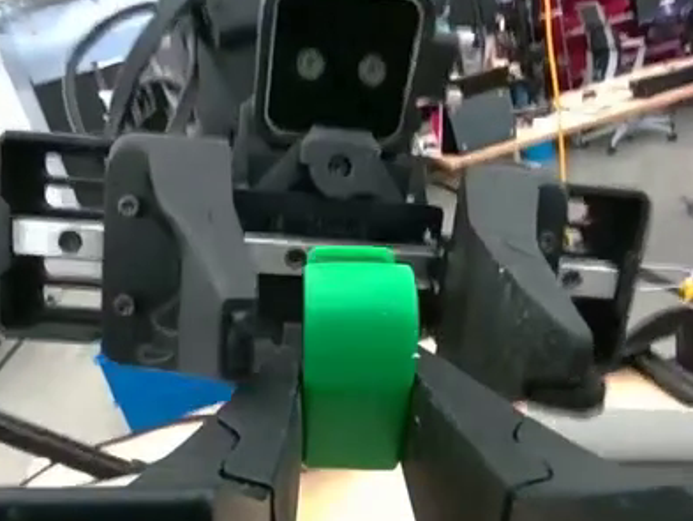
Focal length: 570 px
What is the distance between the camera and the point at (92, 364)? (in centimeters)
316.3 centimeters from the camera.

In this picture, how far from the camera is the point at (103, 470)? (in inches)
It's roughly 21.3 inches from the lens.

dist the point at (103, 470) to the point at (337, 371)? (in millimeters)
Looks like 550 millimeters.

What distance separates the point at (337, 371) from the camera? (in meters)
I'd say 0.085 meters.

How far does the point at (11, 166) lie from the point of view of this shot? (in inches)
Roughly 5.6 inches from the viewpoint.

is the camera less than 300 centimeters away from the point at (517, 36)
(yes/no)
no

